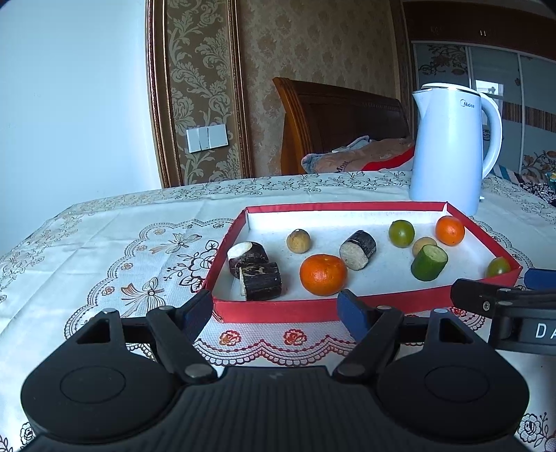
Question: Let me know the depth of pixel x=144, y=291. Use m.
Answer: The estimated depth of pixel x=144, y=291 from the camera is 0.257 metres.

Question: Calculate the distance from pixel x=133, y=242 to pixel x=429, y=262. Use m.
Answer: The distance separating pixel x=133, y=242 and pixel x=429, y=262 is roughly 0.404 metres.

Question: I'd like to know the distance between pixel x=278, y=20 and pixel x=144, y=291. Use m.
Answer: The 3D distance between pixel x=278, y=20 and pixel x=144, y=291 comes to 1.424 metres.

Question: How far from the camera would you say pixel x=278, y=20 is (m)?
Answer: The distance from the camera to pixel x=278, y=20 is 1.040 metres.

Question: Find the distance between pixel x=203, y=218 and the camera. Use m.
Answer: The distance between the lens and pixel x=203, y=218 is 0.434 metres.

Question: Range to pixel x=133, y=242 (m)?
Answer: Pixel x=133, y=242 appears at a camera distance of 0.370 metres.

